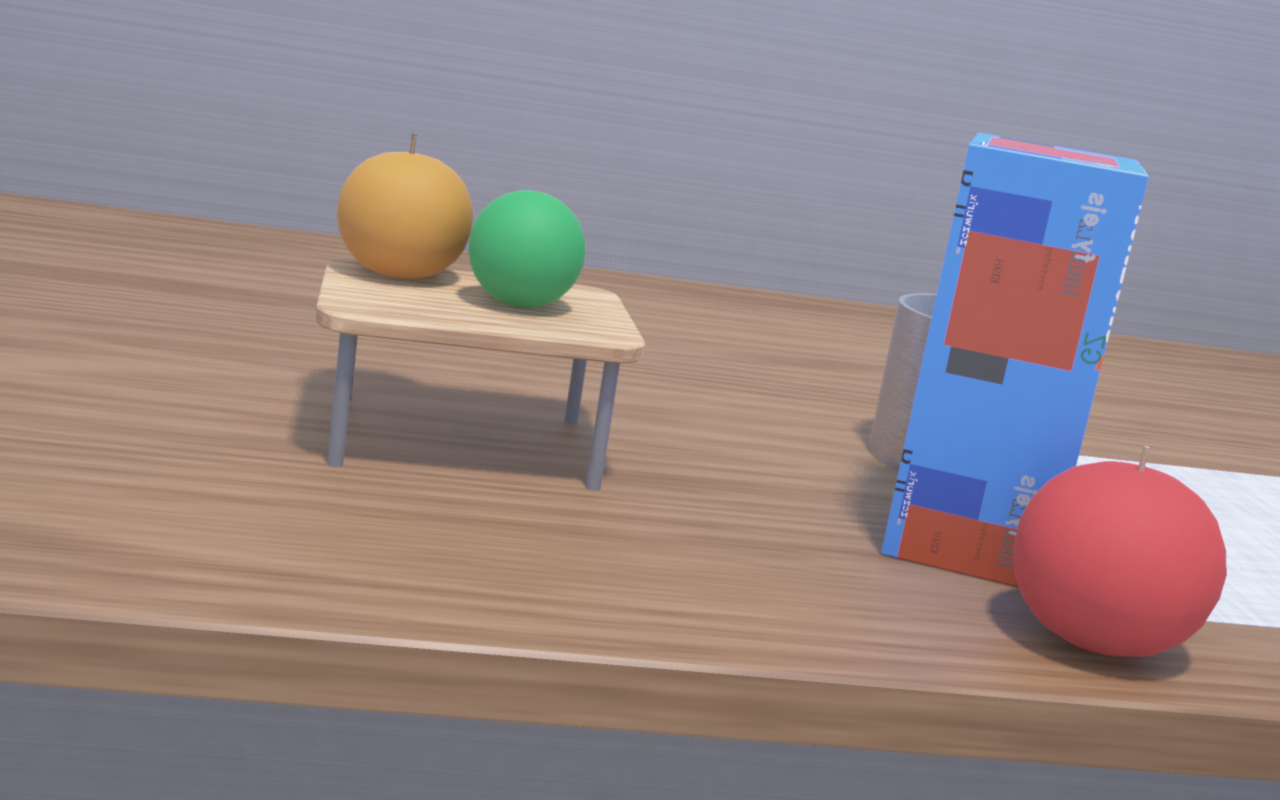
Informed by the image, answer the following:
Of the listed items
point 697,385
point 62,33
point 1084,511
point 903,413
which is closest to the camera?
point 1084,511

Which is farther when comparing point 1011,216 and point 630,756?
point 630,756

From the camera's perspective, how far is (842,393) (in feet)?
3.09

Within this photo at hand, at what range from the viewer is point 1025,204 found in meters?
0.62

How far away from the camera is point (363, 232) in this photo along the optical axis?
70.3 cm

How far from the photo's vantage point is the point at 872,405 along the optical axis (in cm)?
92.5

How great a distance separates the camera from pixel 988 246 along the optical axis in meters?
0.63

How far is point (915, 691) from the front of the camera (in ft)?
1.80

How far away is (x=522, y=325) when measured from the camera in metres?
0.68

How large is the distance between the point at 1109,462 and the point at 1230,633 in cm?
11.2

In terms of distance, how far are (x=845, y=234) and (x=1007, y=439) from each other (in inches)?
23.79

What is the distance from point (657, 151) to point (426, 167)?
0.50 metres

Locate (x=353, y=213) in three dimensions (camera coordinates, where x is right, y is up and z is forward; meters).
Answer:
(-0.138, 0.090, 0.704)

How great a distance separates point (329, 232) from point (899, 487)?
2.155 ft

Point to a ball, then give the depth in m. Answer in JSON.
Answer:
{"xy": [526, 249], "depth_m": 0.679}

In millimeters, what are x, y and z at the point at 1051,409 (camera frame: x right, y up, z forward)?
(180, -4, 636)

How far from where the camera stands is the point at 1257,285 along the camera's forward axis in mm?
1284

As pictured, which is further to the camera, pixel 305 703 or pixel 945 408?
pixel 945 408
